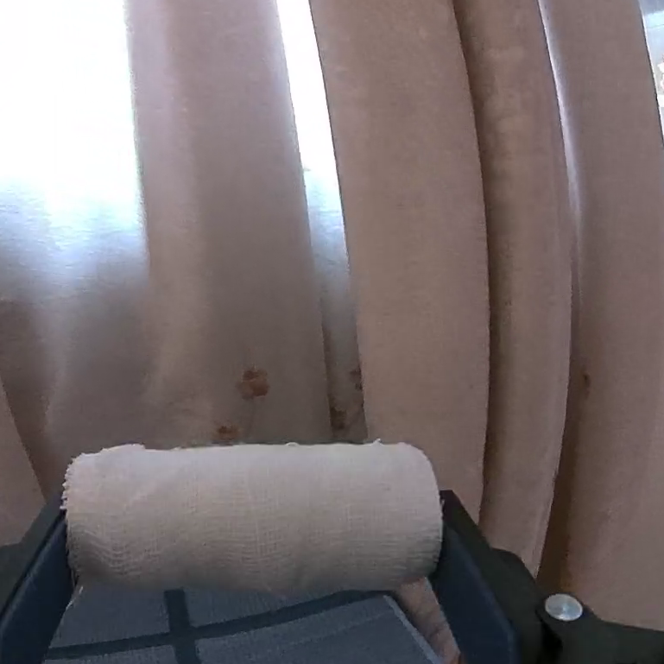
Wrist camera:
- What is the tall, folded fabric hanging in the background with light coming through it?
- Curtains
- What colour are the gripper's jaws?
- Black or very dark
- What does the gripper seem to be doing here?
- It seems to be holding up a roll of gauze between its jaws.
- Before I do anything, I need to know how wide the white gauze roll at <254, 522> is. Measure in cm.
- 3.0 cm
